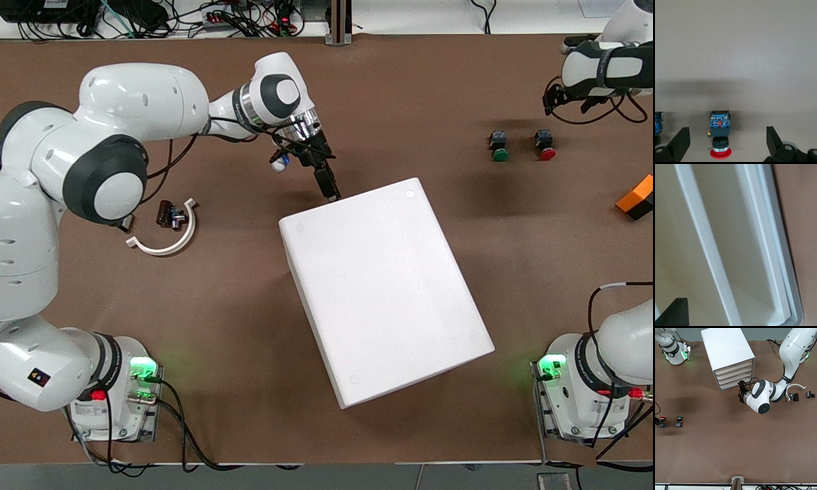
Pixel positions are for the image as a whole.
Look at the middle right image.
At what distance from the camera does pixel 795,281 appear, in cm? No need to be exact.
~29 cm
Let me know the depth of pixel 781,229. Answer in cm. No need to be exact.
~26 cm
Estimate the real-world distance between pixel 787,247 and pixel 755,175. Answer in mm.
~91 mm
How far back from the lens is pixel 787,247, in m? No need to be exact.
~0.27 m
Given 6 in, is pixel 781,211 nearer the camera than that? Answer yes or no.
no
